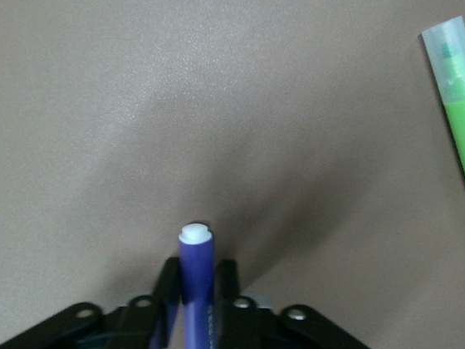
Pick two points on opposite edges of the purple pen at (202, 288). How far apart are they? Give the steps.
Actual size ≈ 1.4 cm
Edges: (182, 288), (214, 288)
Apparent size = 214 - 182 = 32 px
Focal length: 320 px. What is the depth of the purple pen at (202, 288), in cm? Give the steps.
Distance from the camera = focal length × actual size / apparent size = 320 × 1.4 / 32 = 14.0 cm
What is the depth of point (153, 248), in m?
0.15
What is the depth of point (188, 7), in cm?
14.3
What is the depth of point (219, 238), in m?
0.15
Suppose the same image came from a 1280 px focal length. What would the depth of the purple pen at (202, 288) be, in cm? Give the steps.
Distance from the camera = focal length × actual size / apparent size = 1280 × 1.4 / 32 = 56.0 cm
